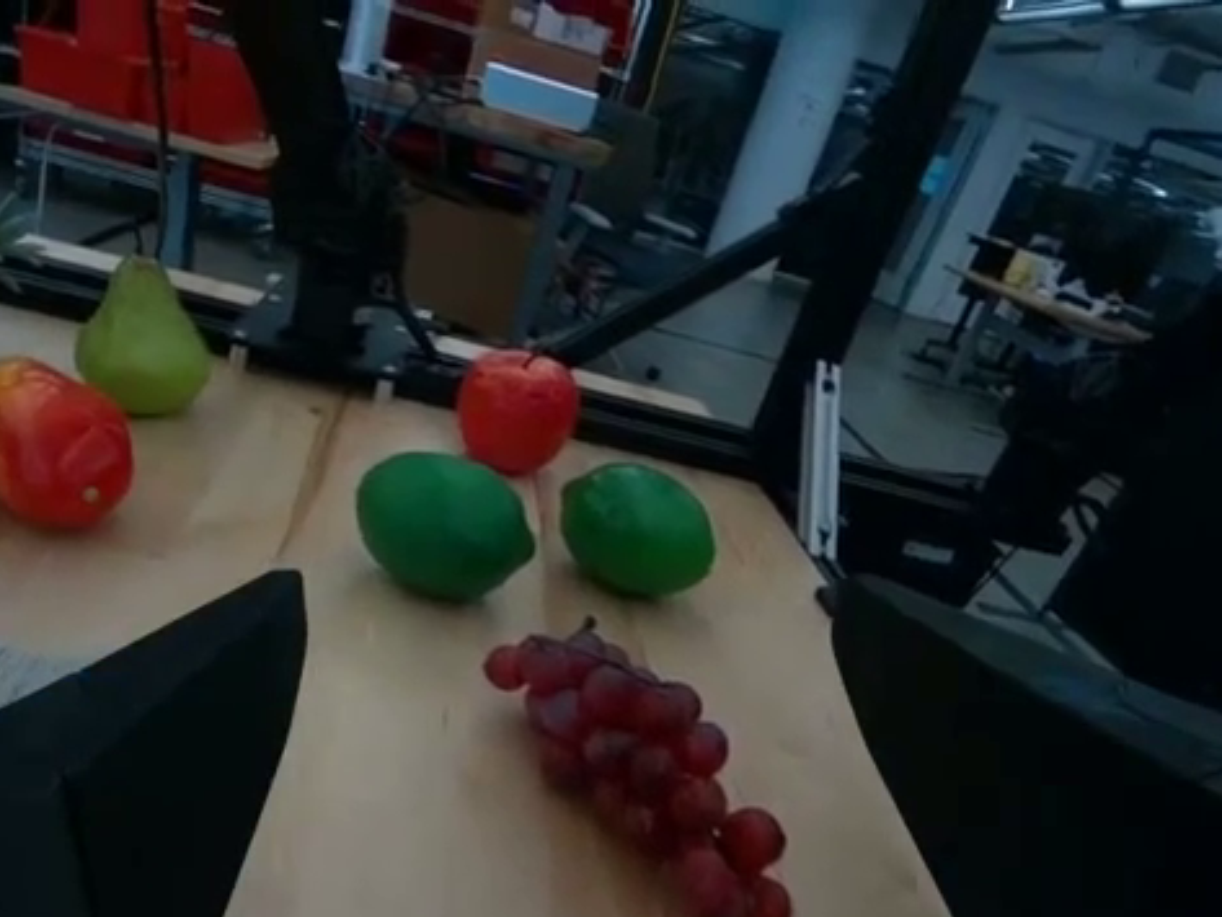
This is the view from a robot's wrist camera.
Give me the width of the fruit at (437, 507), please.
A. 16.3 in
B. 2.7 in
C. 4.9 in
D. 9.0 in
B.
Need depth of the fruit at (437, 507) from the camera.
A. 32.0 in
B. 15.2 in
B.
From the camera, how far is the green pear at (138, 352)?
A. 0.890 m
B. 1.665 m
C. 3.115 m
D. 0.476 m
D.
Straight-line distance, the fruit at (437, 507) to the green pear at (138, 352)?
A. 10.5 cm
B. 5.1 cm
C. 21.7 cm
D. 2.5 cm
C.
